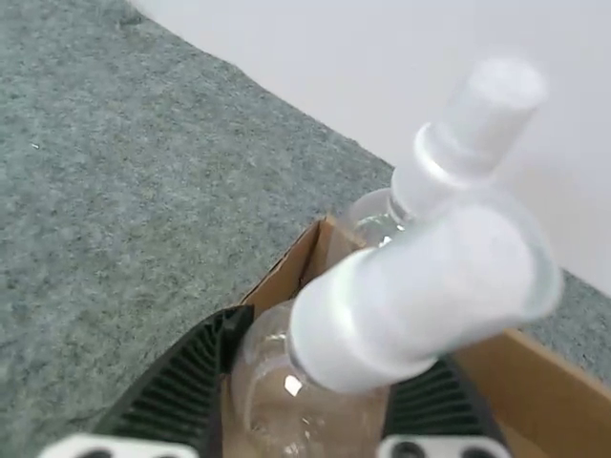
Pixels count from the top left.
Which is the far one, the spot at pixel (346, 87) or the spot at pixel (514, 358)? The spot at pixel (346, 87)
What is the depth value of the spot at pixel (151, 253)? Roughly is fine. 20 centimetres
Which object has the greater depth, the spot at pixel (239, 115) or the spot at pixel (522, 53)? The spot at pixel (239, 115)
